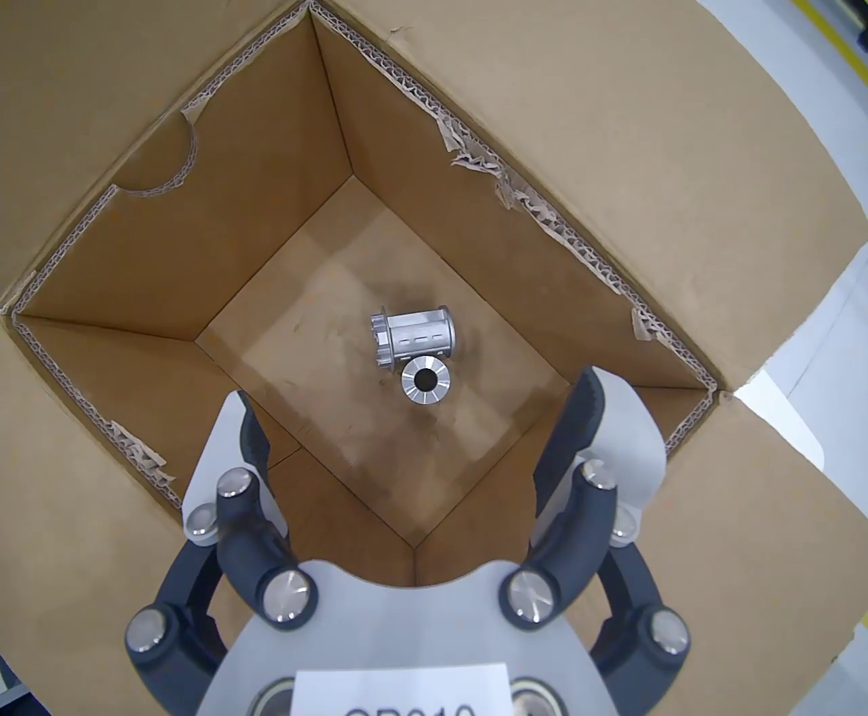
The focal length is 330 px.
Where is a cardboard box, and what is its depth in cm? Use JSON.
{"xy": [224, 185], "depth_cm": 20.8}
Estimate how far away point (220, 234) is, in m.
0.24
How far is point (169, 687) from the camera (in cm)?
6.2
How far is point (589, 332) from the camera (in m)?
0.21
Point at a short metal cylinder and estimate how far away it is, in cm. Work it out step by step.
Location: (405, 336)
Edge pixels: (375, 341), (454, 329)
Span in pixels = sqrt((454 - 375)**2 + (341 - 329)**2) = 80 px
Actual span ~ 6.5 cm
Distance from the camera = focal length * actual span / span in pixels = 330 * 6.5 / 80 = 26.8 cm
